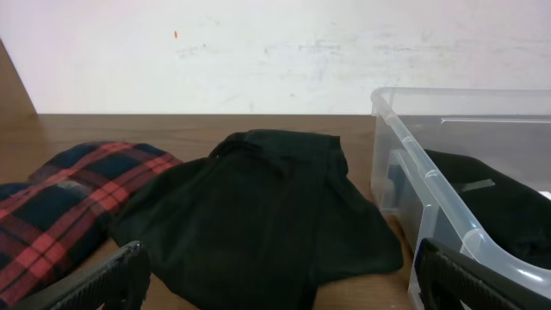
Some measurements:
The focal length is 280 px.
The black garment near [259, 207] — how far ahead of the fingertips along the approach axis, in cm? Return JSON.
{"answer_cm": 17}

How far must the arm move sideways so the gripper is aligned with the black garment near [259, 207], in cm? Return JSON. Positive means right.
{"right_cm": -2}

